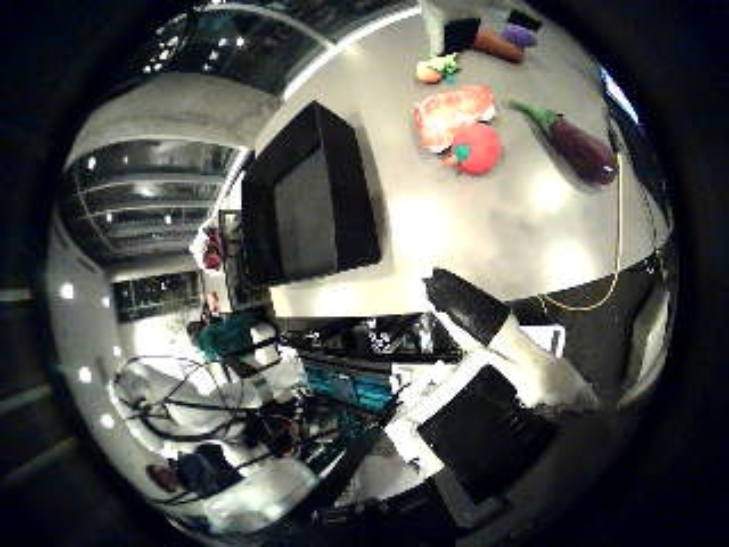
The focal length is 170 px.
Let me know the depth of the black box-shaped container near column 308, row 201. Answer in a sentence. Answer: The camera sees the black box-shaped container near column 308, row 201 at a depth of 47.7 centimetres.
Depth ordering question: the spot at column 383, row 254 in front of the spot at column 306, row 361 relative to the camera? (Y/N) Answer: Y
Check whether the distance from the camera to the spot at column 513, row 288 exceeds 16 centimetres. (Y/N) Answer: Y
